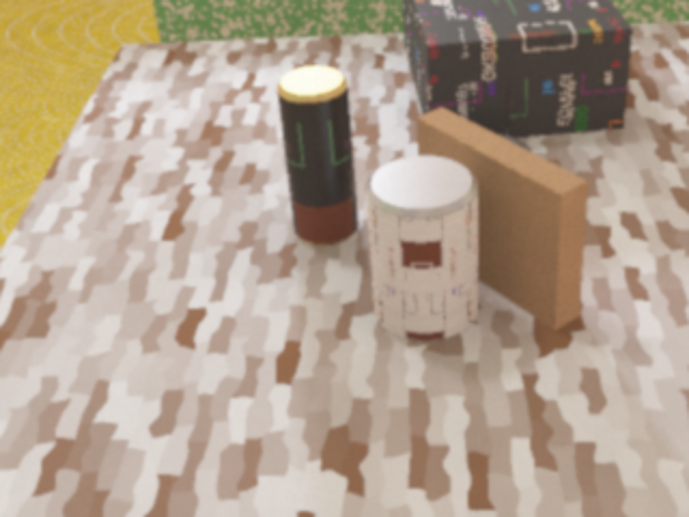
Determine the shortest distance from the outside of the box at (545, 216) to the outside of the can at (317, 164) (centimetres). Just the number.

5.3

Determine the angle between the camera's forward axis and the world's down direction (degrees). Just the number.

54

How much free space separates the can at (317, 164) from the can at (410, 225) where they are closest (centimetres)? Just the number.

7.1

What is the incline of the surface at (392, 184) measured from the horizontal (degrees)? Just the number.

0

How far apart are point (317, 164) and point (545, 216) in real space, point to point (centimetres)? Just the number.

18.7

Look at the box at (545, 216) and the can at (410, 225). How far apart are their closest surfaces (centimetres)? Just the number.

1.5

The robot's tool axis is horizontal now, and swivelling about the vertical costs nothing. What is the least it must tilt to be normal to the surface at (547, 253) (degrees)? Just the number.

0

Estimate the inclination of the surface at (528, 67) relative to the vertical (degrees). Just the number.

0

